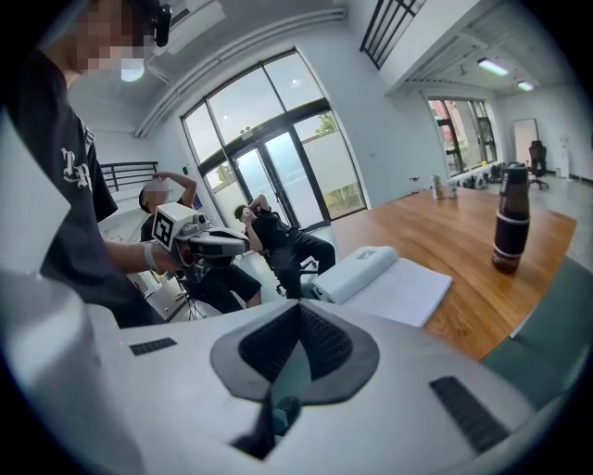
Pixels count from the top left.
Query: Work out whether the book at pixel [389, 278] or the point at [214, 114] is the more distant one.
Result: The point at [214, 114]
Query: camera to the point at [197, 154] distance pls
[centimeters] Round it.
Result: 302cm
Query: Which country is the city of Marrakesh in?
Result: Marrakesh is in Morocco.
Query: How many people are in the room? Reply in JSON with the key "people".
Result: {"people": 3}
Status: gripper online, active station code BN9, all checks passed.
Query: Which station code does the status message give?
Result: The active station code is BN9.
Query: Tell me how far into the scene the point at [388, 217] sits, measured from the camera. [centimeters] Round it.
Result: 72cm
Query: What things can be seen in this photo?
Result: There are three people, a wooden table, an open book, a dark bottle, glass doors, windows, ceiling lights and an office chair in view.
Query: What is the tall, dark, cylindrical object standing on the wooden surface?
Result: It is a dark bottle.
